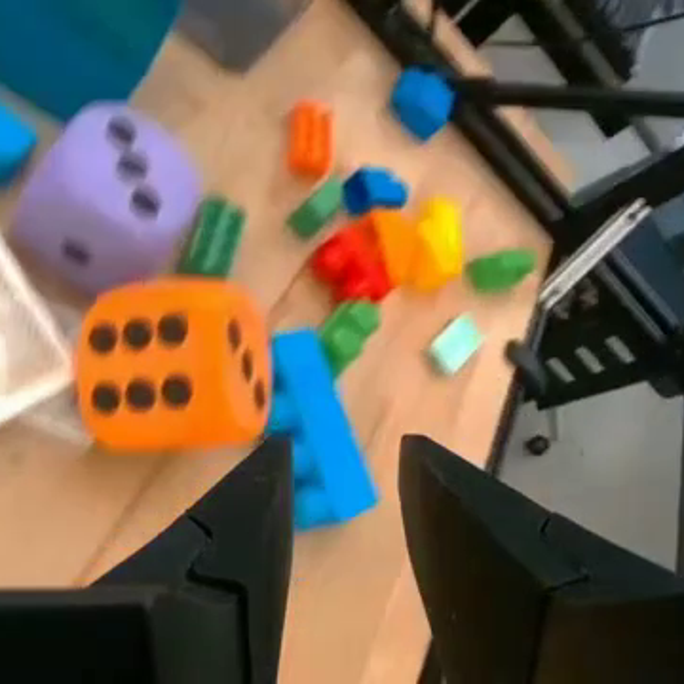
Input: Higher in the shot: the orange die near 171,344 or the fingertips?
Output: The orange die near 171,344 is higher in the shot.
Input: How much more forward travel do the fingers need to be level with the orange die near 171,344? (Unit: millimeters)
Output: 171 mm or so.
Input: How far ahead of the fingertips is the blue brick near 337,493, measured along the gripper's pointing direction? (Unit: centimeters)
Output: The blue brick near 337,493 is 23.0 cm ahead.
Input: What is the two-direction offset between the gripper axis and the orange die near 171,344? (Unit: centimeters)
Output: Go 6.2 cm to the left and 4.0 cm down.
